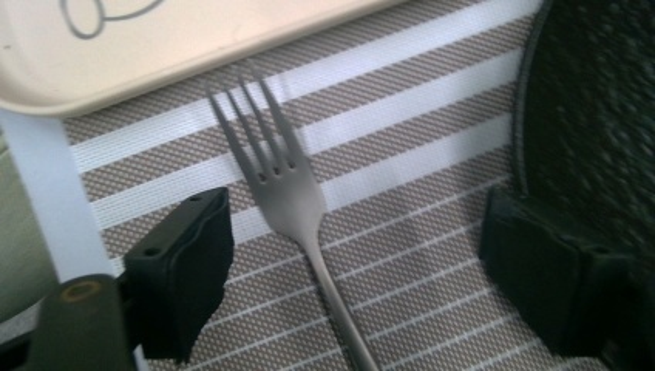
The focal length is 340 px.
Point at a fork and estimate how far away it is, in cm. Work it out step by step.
Position in the image: (288, 195)
Edge pixels: (278, 232), (324, 210)
Size in the image = √((324 − 278)² + (232 − 210)²) = 51 px
True size ≈ 1.9 cm
Distance from the camera = focal length × true size ÷ size in the image = 340 × 1.9 ÷ 51 = 12.7 cm
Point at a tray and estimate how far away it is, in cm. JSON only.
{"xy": [91, 51], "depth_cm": 12.4}
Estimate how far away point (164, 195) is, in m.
0.125
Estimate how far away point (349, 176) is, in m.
0.129
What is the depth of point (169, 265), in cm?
6.4
